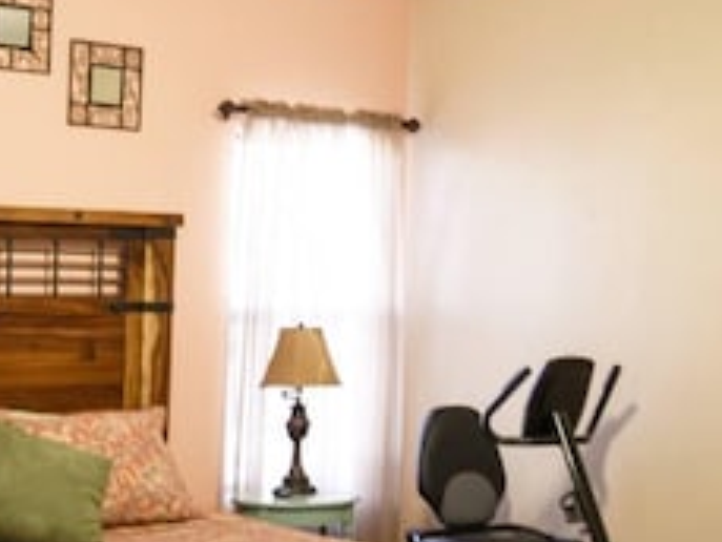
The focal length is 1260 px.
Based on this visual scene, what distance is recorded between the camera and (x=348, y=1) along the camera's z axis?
17.9 feet

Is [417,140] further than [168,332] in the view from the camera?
Yes

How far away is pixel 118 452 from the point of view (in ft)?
13.0

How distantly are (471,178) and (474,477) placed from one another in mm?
1382

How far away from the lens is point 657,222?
4727mm

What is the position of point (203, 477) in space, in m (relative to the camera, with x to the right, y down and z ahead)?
(-0.63, 0.82, 4.92)

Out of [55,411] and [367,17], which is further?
[367,17]

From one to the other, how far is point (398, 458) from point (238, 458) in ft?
2.80

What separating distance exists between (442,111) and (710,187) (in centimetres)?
133

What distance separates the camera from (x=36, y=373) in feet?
14.2

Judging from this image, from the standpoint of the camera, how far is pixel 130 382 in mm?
4619

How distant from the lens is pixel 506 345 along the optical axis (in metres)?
5.22

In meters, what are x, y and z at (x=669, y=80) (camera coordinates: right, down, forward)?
(1.07, -0.67, 4.71)

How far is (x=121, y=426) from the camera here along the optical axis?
13.3ft

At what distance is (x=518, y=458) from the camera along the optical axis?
202 inches

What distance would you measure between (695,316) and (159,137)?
6.71ft

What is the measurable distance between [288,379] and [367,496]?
0.90 metres

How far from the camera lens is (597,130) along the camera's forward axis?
16.2 feet

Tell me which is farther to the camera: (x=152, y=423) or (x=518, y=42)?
(x=518, y=42)

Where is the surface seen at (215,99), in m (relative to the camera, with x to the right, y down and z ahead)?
(-0.58, -0.68, 4.99)

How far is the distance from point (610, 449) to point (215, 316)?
1566mm
